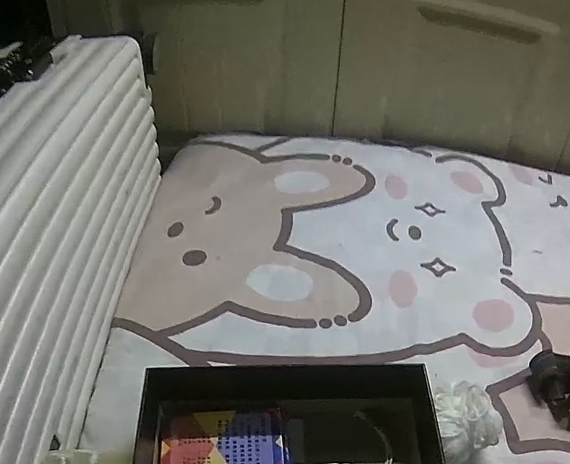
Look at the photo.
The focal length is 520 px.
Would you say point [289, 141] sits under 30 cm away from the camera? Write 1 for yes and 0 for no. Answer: 0
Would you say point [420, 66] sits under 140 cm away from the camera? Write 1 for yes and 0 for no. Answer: 1
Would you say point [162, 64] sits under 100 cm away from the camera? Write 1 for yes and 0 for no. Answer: 1
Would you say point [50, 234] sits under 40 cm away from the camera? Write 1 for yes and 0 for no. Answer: 1
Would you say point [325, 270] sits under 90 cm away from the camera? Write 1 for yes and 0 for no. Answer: 1
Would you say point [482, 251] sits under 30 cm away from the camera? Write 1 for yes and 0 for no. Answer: 0
